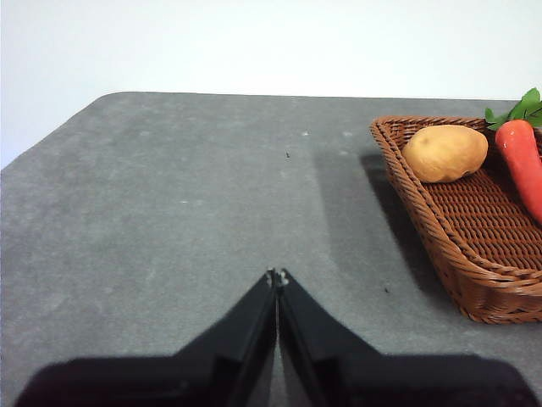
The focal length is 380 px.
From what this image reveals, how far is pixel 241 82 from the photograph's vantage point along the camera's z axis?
718mm

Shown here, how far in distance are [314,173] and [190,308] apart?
24.2 centimetres

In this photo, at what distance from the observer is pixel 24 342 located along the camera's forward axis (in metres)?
0.249

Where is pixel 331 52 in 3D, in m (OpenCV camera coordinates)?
(0.098, -0.273, 0.695)

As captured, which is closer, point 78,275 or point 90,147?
point 78,275

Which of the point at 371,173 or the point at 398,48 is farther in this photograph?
the point at 398,48

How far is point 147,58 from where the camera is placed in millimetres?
692

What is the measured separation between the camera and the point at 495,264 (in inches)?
8.86

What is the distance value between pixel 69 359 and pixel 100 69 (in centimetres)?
60.4

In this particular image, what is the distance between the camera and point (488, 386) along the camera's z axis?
0.170 feet

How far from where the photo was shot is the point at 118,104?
66.7 cm

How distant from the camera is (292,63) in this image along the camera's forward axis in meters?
0.703

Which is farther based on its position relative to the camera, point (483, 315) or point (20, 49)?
point (20, 49)

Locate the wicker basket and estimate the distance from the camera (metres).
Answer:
(462, 253), 0.238 metres

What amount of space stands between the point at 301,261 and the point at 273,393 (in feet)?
0.390

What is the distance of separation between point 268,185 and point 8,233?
0.823 feet

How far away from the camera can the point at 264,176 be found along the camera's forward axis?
0.451 metres

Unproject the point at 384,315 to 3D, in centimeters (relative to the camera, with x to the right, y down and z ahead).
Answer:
(7.7, 8.0, 27.7)
